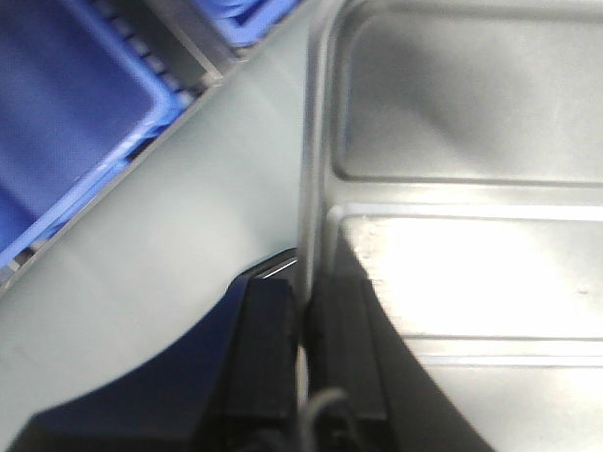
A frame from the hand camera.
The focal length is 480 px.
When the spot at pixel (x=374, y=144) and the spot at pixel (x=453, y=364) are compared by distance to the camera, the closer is the spot at pixel (x=374, y=144).
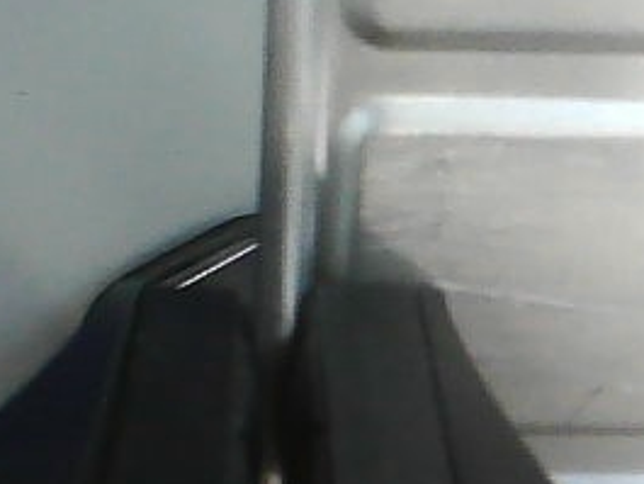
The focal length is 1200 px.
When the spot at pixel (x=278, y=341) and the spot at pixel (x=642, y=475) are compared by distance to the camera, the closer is the spot at pixel (x=278, y=341).
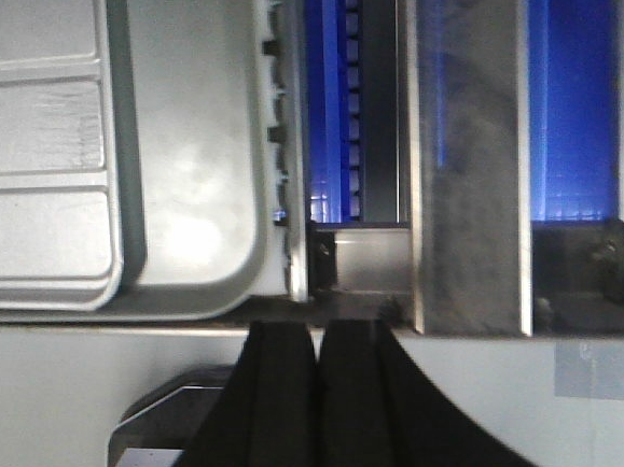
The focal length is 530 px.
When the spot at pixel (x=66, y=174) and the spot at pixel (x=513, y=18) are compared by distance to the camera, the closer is the spot at pixel (x=513, y=18).
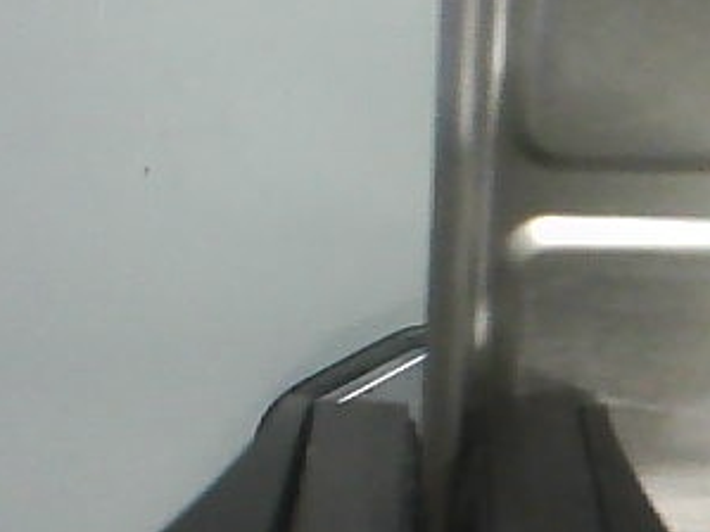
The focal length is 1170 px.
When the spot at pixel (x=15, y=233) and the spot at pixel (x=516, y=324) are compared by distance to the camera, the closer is the spot at pixel (x=516, y=324).
